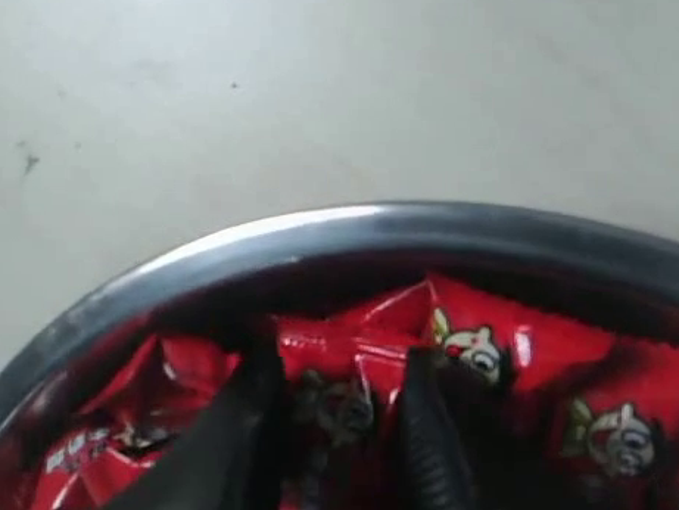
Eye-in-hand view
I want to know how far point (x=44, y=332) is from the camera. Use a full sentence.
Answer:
In this image, the depth of point (x=44, y=332) is roughly 135 mm.
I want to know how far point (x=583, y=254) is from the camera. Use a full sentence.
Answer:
In this image, the depth of point (x=583, y=254) is roughly 100 mm.
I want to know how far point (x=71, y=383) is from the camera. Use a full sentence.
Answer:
In this image, the depth of point (x=71, y=383) is roughly 138 mm.
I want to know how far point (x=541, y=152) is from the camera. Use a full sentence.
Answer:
In this image, the depth of point (x=541, y=152) is roughly 135 mm.
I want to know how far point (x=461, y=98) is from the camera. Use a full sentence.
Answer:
In this image, the depth of point (x=461, y=98) is roughly 139 mm.
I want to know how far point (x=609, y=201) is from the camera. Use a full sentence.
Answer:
In this image, the depth of point (x=609, y=201) is roughly 132 mm.
